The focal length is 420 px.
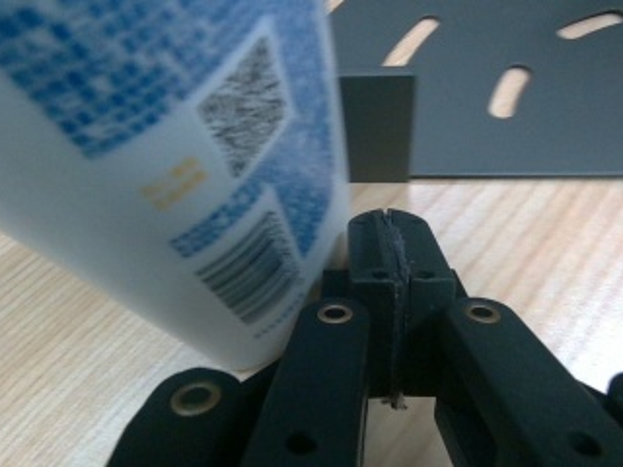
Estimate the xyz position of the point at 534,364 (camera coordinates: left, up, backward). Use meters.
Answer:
(-0.031, -0.018, -0.057)

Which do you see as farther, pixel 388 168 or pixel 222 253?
pixel 388 168

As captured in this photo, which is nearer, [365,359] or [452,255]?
[365,359]

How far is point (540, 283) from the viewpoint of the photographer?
0.103 metres

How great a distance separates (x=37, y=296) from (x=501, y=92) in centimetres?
15.4

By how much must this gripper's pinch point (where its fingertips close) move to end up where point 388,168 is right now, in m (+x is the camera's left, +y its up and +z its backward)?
(-0.003, 0.026, -0.007)

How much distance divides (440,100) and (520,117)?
2.6 cm

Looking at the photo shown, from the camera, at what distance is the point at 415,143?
0.424 ft

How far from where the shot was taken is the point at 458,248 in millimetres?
112

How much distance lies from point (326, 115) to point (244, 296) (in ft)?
0.112

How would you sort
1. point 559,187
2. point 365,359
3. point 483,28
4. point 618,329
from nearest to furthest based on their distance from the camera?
1. point 365,359
2. point 618,329
3. point 559,187
4. point 483,28

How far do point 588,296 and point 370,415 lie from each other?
0.061 m

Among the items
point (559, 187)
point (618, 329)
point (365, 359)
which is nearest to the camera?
point (365, 359)

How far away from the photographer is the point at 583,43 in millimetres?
139

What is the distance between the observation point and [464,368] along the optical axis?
61mm

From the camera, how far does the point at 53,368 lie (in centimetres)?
11.5

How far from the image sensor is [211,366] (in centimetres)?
9.9

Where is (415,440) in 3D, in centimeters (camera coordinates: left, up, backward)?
(-2.3, -4.6, -9.1)

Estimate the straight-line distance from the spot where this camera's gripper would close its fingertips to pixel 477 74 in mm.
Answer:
77

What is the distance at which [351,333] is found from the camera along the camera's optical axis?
0.065 meters

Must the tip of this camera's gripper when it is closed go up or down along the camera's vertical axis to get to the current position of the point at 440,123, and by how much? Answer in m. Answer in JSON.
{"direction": "up", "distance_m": 0.043}

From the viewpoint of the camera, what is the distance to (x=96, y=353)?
0.115 m

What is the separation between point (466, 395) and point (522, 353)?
13 millimetres

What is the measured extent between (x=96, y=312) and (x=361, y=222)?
0.261 feet

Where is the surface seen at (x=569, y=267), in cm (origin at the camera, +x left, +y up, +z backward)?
(-6.7, -0.9, -10.4)

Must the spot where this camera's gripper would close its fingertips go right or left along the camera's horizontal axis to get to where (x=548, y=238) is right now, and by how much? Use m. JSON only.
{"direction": "right", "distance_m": 0.045}

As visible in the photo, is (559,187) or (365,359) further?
(559,187)
